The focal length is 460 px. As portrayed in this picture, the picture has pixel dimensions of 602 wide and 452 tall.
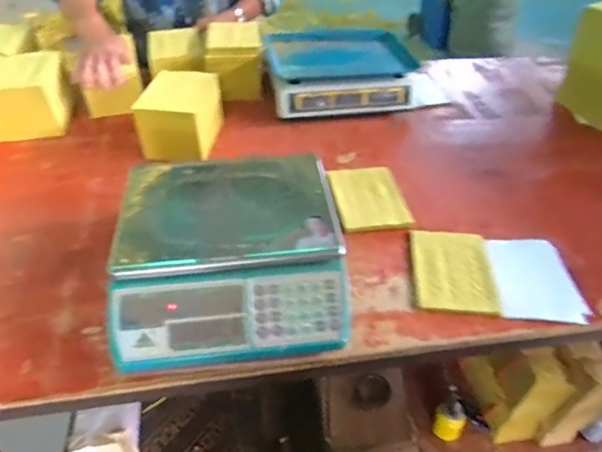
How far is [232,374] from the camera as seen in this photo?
58.0cm

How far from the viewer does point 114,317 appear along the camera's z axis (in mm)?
560

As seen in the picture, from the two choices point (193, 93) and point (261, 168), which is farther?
point (193, 93)

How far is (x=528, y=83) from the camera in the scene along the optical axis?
3.936 feet

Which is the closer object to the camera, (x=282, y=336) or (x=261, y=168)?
(x=282, y=336)

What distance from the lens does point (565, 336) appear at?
64.8 centimetres

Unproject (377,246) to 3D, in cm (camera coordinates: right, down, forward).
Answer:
(12.5, 3.3, 75.5)

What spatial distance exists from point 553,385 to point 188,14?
1.24 m

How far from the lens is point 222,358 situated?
0.57 m

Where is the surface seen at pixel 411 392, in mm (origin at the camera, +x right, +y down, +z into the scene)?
(268, 403, 1114)

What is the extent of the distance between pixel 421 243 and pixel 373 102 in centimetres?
39.2

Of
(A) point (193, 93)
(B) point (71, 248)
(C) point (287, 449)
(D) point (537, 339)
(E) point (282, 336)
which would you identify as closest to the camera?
(E) point (282, 336)

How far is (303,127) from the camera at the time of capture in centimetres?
98.7

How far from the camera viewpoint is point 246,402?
41.34 inches

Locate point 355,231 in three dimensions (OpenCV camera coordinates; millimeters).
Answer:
(92, 9, 771)

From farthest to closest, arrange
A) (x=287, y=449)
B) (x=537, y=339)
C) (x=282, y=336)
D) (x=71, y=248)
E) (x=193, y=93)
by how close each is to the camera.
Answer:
1. (x=287, y=449)
2. (x=193, y=93)
3. (x=71, y=248)
4. (x=537, y=339)
5. (x=282, y=336)

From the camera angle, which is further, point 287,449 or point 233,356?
point 287,449

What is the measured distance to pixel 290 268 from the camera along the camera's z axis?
23.20 inches

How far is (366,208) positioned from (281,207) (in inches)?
8.34

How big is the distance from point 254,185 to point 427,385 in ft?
2.37

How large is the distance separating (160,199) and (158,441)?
64.5cm

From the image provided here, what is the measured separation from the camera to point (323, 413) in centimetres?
96.6

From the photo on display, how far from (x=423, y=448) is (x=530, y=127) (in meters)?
0.75
